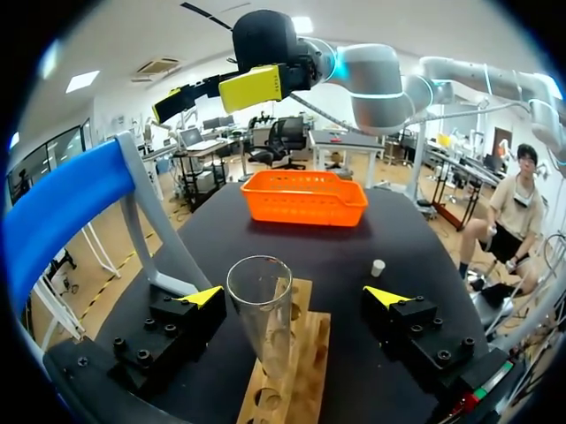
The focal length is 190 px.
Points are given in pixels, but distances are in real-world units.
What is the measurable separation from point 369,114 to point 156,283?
1.618 feet

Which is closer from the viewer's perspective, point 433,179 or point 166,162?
point 433,179

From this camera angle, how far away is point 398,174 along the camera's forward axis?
3260mm

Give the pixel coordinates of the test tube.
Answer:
(261,328)

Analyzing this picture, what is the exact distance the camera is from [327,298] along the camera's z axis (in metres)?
0.276

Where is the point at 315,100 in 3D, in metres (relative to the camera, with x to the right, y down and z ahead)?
(0.616, -3.178, 4.178)

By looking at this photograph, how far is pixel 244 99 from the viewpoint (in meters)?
0.092

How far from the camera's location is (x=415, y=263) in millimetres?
323

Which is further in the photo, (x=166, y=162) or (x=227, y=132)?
(x=227, y=132)

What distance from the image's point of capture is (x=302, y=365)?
16.4 cm

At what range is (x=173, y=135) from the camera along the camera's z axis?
202.7 cm

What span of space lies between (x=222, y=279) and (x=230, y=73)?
12.53 inches

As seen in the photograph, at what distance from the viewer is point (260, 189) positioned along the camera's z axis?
53.7 cm

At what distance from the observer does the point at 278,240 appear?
40.4 cm

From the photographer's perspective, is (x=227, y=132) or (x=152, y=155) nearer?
(x=152, y=155)

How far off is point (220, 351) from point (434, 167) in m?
5.247

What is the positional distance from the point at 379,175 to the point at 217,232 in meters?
3.370

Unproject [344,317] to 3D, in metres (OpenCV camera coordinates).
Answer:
(0.078, 0.143, 0.244)
